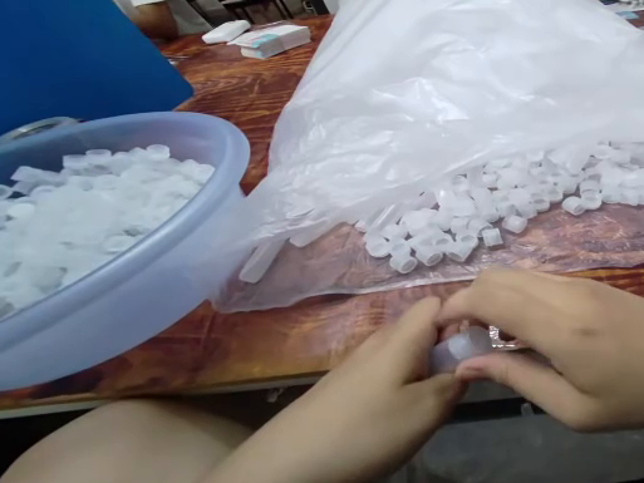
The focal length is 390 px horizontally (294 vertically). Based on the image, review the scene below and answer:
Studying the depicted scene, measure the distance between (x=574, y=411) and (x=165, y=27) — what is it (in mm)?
1546

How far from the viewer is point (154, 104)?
75.8 cm

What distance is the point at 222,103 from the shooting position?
783mm

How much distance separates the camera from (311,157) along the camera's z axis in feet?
1.158

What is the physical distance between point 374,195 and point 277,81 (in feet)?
2.062

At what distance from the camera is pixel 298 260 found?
410mm

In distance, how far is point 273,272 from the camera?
1.356 feet

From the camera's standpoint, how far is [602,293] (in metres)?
0.166

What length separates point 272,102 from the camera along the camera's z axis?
0.723 m

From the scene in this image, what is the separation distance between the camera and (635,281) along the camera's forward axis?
249 mm

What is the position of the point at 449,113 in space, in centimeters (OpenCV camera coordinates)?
(12.2, -17.5, 38.2)

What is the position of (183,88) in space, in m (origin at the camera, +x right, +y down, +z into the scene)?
(-0.241, -0.366, 0.797)

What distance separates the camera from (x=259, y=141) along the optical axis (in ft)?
2.069

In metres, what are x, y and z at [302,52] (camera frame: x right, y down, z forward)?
(-0.062, -0.564, 0.893)
